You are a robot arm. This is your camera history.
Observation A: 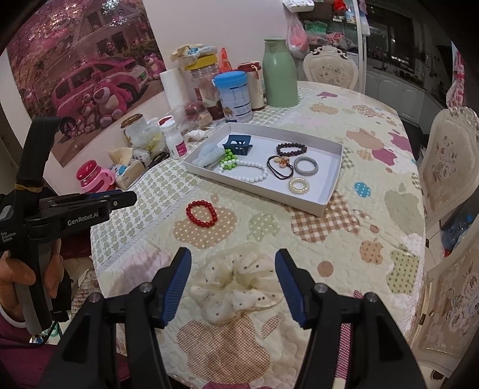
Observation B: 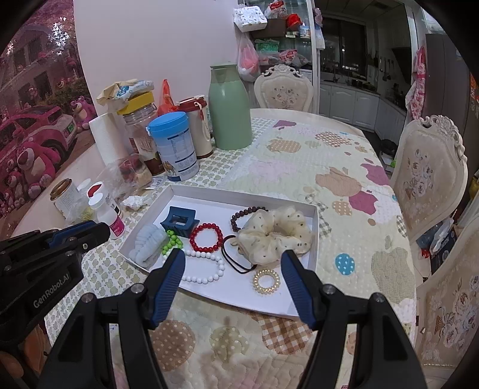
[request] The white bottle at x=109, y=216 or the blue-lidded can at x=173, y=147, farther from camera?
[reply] the blue-lidded can
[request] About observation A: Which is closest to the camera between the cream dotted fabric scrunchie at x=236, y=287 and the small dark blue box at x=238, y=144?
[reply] the cream dotted fabric scrunchie
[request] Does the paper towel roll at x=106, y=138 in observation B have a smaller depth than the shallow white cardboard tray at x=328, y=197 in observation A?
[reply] no
